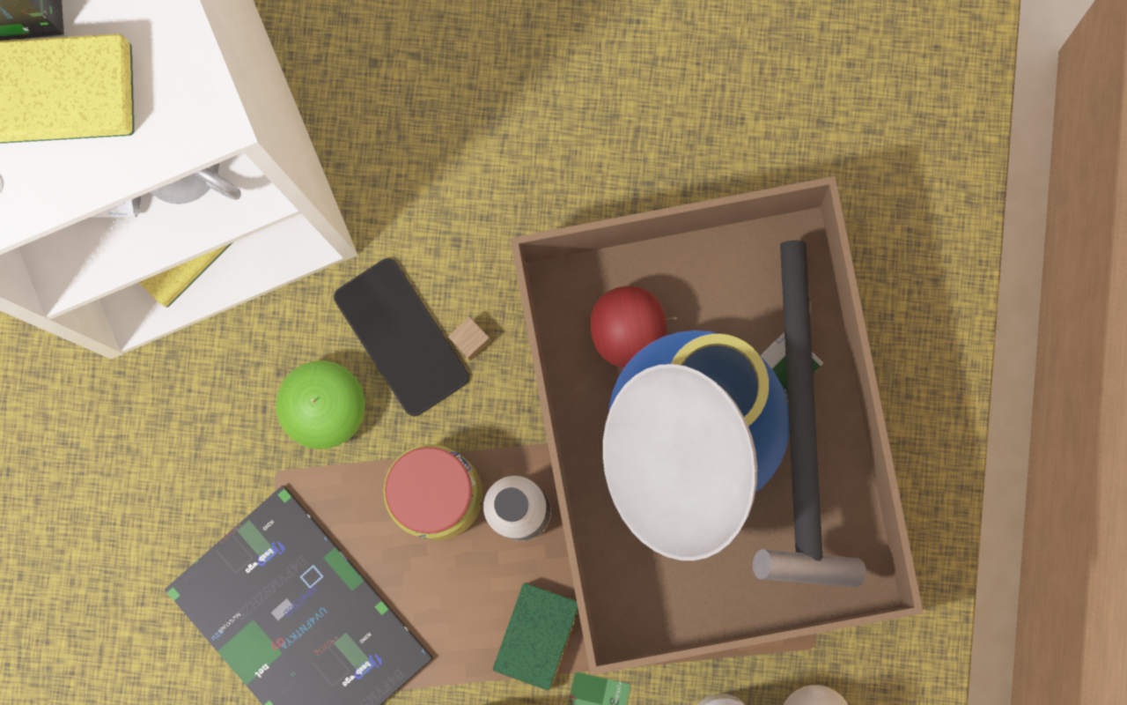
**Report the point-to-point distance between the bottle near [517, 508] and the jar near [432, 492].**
0.10 metres

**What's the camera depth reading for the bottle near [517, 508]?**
1.97 metres

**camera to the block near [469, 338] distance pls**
2.12 metres

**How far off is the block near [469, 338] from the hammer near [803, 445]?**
0.33 metres

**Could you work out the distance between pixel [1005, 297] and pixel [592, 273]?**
0.81 metres

